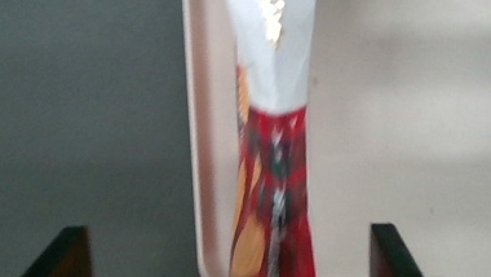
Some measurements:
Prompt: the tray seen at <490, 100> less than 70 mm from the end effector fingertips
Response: No

